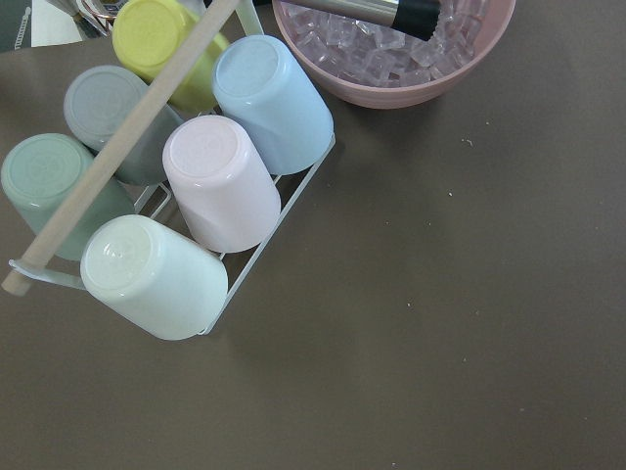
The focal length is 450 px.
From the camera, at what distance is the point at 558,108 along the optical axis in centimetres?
43.3

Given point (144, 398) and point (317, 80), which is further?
point (144, 398)

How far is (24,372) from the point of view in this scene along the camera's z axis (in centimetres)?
43.0

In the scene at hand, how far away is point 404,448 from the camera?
0.384m

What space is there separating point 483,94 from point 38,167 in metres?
0.386

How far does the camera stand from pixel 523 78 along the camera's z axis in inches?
17.43

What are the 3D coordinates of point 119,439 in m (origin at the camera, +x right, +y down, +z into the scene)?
(-0.174, 0.181, 0.409)

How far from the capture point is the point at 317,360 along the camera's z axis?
40.7cm

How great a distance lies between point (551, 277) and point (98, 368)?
0.420 meters

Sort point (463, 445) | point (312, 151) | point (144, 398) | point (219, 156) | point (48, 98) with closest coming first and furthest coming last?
point (219, 156) → point (312, 151) → point (463, 445) → point (144, 398) → point (48, 98)

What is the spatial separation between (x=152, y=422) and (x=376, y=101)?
343mm

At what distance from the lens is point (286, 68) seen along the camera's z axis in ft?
0.952

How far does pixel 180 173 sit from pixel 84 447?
29.1 centimetres

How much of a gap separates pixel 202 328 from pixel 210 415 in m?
0.120

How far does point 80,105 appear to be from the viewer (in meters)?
0.301

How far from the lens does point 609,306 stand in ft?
1.286

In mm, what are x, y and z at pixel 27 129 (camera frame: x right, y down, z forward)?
(-305, -115, 485)

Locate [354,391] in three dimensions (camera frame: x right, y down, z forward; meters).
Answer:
(0.036, 0.134, 0.398)

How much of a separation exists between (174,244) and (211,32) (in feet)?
0.451

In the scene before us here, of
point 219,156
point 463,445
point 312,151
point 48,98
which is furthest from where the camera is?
point 48,98

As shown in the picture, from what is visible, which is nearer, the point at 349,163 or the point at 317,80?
the point at 317,80

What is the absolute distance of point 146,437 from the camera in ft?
1.336

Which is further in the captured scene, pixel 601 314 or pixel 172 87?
pixel 601 314
